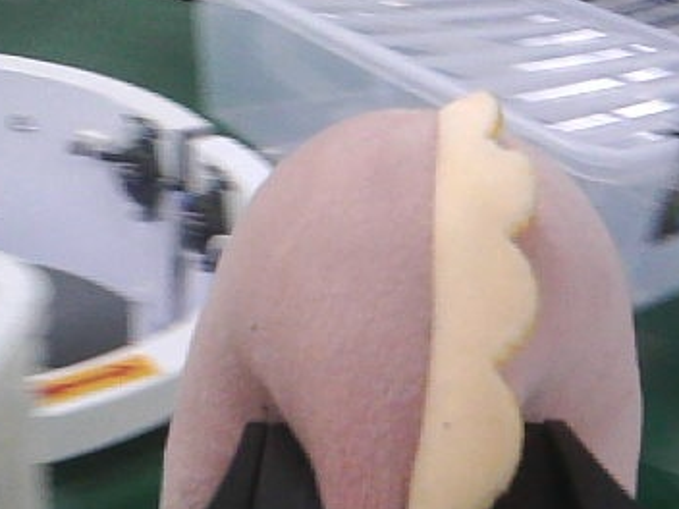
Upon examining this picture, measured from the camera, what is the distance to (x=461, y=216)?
0.11 m

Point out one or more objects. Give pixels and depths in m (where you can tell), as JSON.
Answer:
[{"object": "pink plush toy", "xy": [357, 307], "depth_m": 0.109}, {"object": "clear lidded plastic bin", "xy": [483, 54]}]

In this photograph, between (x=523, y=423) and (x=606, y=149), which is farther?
(x=606, y=149)

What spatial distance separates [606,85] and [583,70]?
0.132ft

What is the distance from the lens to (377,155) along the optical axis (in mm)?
118

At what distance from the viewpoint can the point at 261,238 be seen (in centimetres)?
12.5

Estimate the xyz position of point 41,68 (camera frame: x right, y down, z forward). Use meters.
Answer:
(-0.314, -0.196, 1.030)

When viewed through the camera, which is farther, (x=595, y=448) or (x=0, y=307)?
(x=0, y=307)

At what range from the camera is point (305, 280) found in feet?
0.38

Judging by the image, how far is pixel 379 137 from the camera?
119 millimetres

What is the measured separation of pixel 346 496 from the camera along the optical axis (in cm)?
10.0

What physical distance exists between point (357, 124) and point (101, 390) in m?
0.49

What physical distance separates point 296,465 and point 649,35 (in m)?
0.98

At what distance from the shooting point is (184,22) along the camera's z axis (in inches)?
55.21

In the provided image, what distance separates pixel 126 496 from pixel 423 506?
0.49 metres

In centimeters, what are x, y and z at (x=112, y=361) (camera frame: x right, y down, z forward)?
(-14.4, 6.8, 61.9)

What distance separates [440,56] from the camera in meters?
0.84
